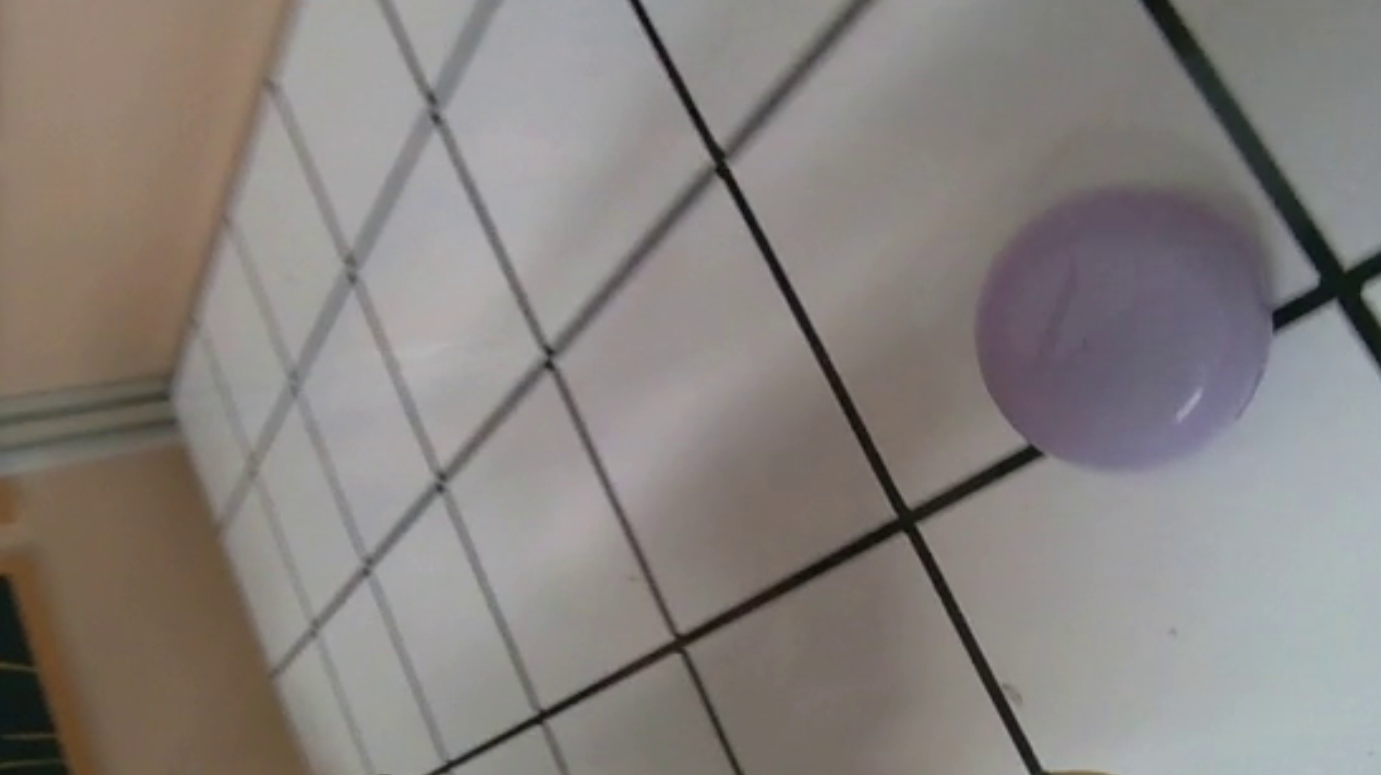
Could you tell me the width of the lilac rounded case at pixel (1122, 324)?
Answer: approx. 4.9cm
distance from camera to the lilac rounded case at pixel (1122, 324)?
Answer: approx. 16.4cm
